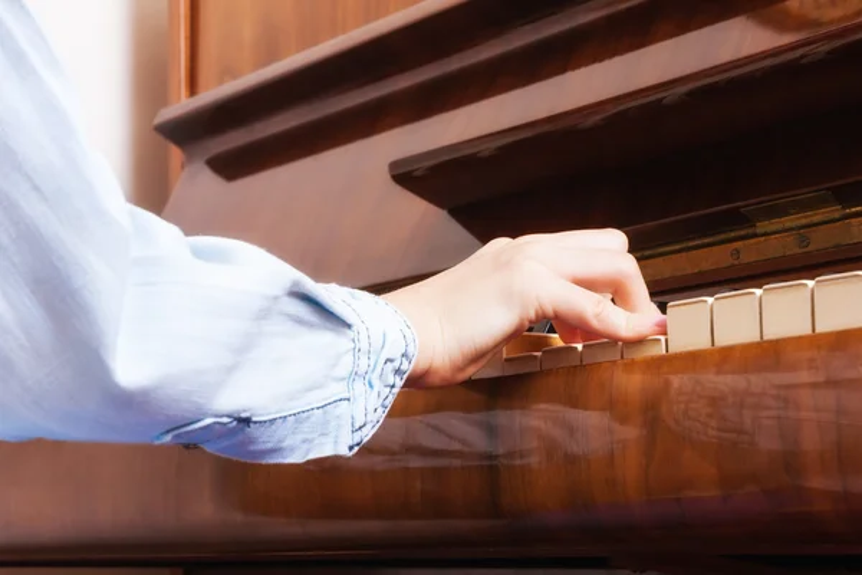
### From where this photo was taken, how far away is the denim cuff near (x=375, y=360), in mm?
roughly 816 mm

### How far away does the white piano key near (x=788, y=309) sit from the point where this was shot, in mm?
roughly 757 mm

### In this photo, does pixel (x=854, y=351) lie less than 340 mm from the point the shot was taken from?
no

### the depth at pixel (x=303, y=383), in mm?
roughly 789 mm

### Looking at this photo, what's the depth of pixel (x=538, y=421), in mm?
roughly 816 mm

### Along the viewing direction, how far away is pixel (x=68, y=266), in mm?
roughly 736 mm

